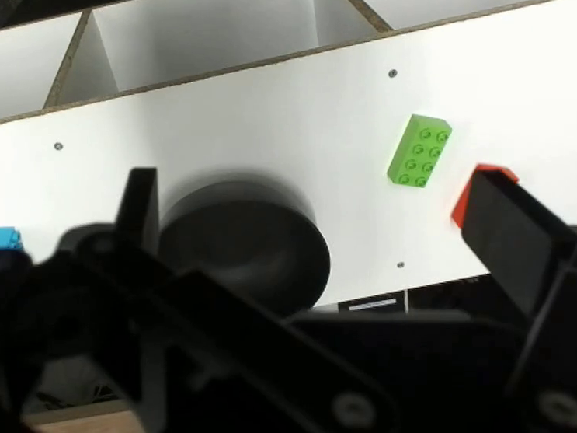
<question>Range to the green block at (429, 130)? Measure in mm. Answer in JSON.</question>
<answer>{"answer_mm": 510}</answer>
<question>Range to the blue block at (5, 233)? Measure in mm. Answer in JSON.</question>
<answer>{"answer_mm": 546}</answer>
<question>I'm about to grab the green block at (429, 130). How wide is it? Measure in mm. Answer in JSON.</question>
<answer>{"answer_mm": 37}</answer>
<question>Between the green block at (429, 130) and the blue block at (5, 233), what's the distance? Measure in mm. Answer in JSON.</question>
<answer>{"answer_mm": 406}</answer>
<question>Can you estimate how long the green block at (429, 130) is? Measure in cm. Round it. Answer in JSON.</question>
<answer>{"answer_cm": 7}</answer>
